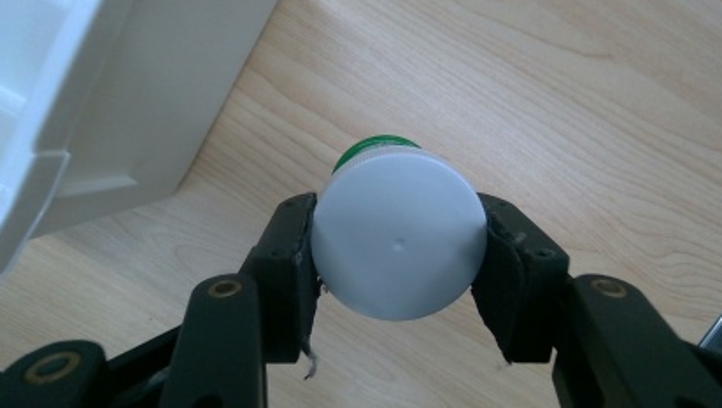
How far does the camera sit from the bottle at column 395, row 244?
86 mm.
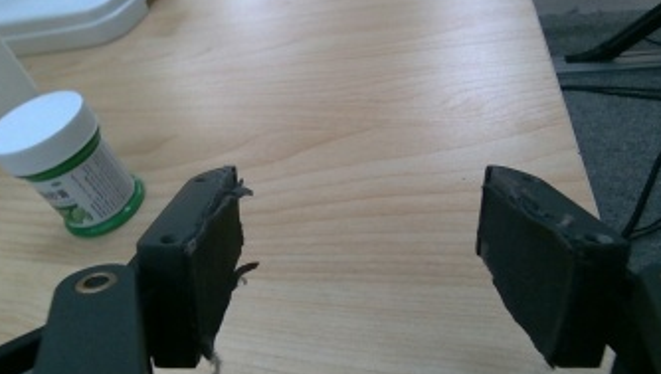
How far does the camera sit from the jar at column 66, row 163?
171 mm.
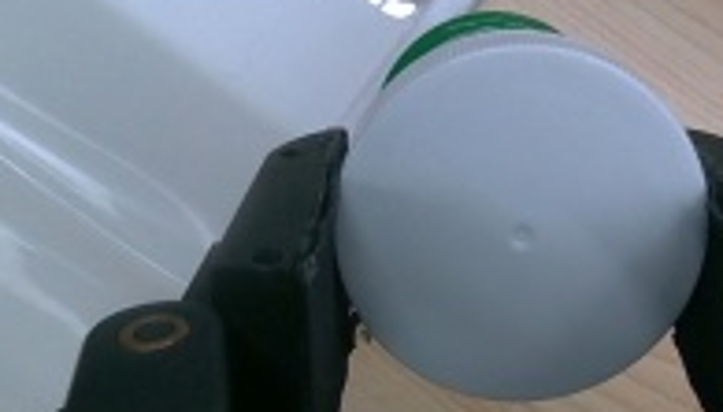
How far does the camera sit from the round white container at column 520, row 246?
85 mm.
